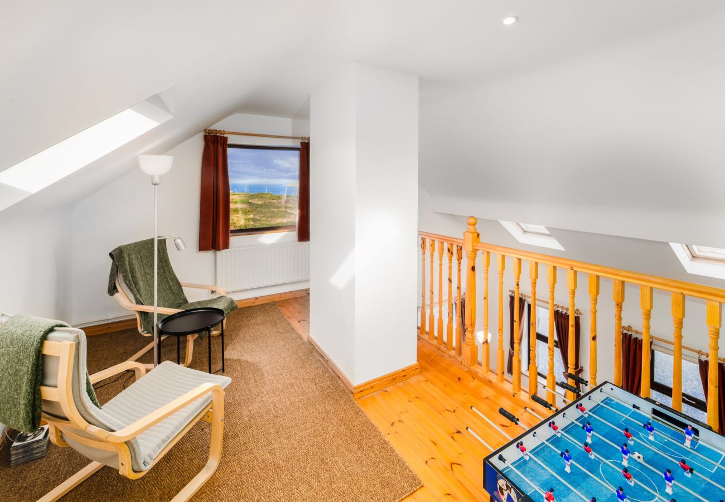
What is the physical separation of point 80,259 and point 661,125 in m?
4.83

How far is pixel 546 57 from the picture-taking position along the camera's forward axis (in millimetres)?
2205

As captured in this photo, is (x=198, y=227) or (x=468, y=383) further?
(x=198, y=227)

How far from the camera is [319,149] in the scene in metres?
2.92

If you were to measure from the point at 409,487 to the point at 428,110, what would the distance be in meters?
2.97

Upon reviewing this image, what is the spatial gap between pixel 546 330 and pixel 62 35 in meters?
6.14

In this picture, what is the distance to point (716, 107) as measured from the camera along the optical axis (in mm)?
2006

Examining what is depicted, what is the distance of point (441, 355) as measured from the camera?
10.1 feet

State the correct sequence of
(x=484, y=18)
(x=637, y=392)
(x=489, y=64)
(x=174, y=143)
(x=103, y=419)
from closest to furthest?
(x=103, y=419)
(x=484, y=18)
(x=489, y=64)
(x=174, y=143)
(x=637, y=392)

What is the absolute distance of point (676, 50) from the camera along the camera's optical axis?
6.15 ft

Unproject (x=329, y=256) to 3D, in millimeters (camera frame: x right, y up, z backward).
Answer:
(-258, -46, -2848)

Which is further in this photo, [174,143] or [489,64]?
[174,143]

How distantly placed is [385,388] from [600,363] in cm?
349

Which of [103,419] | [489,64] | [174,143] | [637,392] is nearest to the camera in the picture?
[103,419]

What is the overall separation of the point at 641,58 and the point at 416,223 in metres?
1.60

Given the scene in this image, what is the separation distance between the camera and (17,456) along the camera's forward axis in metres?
1.89

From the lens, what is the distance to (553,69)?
2344mm

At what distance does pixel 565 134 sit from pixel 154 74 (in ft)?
9.00

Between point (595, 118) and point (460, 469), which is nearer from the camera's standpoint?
point (460, 469)

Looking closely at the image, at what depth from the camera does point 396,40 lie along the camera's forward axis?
1.99 meters

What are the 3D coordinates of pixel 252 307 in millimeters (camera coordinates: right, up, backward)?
(-1330, -677, -4348)

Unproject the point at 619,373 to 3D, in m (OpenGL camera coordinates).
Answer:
(1.40, -0.67, -1.97)

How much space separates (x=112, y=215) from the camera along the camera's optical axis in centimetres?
356
